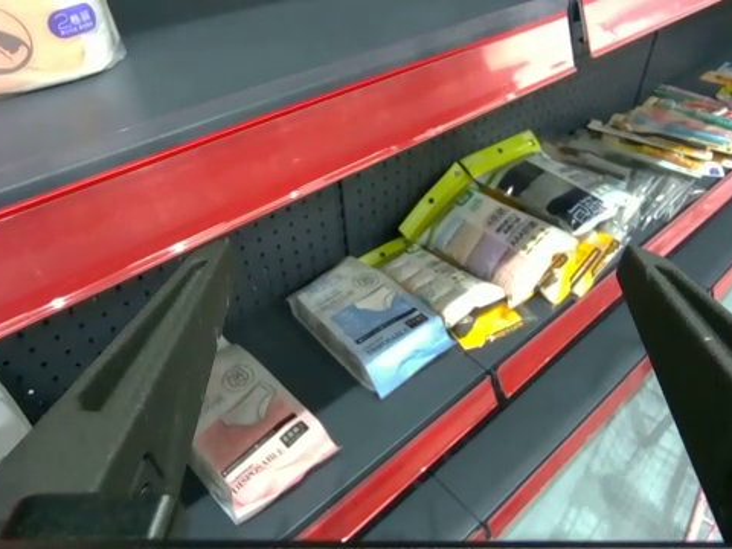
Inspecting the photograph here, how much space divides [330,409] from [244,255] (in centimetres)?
24.2

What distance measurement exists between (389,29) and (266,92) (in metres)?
0.10

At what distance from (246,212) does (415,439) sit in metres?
0.41

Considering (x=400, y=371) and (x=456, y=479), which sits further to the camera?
(x=456, y=479)

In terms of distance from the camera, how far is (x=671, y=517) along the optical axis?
0.98 metres

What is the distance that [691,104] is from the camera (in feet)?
3.65

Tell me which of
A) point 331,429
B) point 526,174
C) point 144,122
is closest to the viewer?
point 144,122

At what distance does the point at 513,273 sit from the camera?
2.210 feet

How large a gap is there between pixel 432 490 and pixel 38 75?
2.801 ft

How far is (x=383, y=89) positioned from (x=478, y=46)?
2.92 inches

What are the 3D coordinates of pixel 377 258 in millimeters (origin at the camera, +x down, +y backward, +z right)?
(-24, -798, 19)

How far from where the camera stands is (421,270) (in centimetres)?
71.3

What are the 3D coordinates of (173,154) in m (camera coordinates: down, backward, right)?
(-0.049, -0.212, -0.080)

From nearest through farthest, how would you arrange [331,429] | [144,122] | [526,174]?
[144,122] → [331,429] → [526,174]

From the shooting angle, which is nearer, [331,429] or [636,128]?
[331,429]

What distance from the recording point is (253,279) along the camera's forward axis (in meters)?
0.72

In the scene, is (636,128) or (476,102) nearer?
(476,102)

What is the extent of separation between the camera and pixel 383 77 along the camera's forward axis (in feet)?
0.85

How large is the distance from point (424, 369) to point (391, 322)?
0.07 meters

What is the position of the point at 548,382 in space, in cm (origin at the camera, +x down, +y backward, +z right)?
(22.8, -103.5, 38.5)

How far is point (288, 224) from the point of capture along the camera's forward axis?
0.72 metres

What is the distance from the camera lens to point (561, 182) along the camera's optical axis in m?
0.73

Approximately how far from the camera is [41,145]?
0.21 meters
